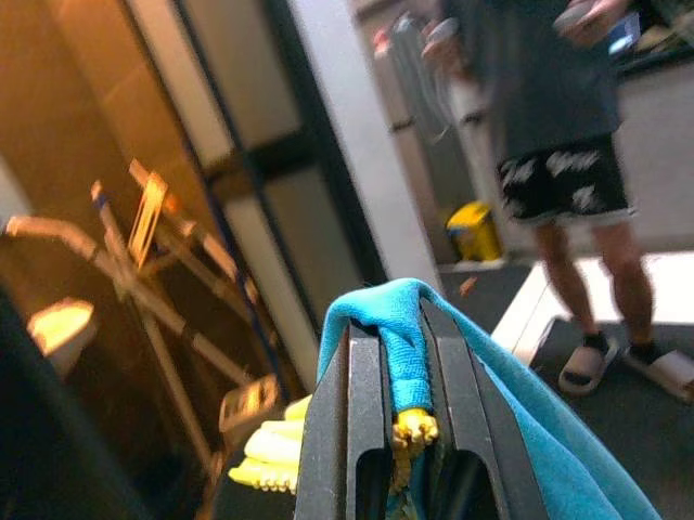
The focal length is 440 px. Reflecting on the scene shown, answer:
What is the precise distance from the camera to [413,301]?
0.096 m

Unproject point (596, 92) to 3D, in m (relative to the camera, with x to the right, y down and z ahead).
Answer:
(0.527, -0.343, 0.931)

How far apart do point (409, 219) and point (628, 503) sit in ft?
3.118

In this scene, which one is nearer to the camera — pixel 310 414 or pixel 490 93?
pixel 310 414

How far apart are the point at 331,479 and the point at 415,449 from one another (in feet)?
0.057

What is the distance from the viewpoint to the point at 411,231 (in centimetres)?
104.8

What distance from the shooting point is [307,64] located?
0.879m

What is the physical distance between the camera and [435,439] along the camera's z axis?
0.074m

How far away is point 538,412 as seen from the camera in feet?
0.362

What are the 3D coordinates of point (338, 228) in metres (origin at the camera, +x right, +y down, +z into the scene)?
(-0.019, -0.056, 0.936)

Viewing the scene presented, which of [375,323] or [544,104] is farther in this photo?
[544,104]

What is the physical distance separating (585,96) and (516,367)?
1.011 meters

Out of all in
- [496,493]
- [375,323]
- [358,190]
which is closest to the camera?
[496,493]

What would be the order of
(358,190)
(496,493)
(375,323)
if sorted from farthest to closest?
(358,190), (375,323), (496,493)

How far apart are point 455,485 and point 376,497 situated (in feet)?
0.043

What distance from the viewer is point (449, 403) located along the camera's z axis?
0.247ft

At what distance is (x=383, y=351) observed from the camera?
0.085 meters

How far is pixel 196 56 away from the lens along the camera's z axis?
771 mm

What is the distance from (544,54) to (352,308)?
1037 mm

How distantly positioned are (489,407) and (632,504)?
73mm

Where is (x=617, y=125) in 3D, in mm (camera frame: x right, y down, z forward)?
(580, -279, 947)

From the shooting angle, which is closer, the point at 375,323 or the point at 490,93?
the point at 375,323

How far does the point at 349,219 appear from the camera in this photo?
928 millimetres
